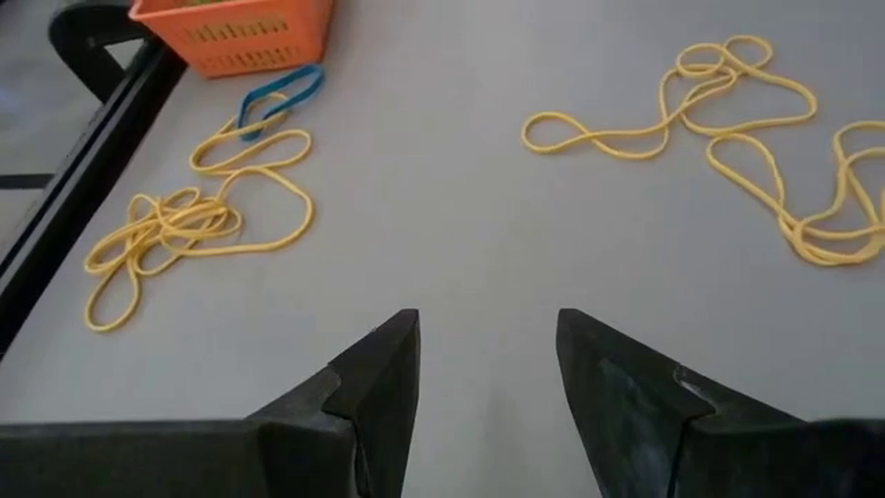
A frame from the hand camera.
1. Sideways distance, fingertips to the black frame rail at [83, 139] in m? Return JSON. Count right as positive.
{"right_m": -0.245}
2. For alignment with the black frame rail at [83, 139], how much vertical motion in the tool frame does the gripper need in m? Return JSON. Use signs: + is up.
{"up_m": 0.027}
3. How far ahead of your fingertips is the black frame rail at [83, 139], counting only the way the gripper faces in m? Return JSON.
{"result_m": 0.197}
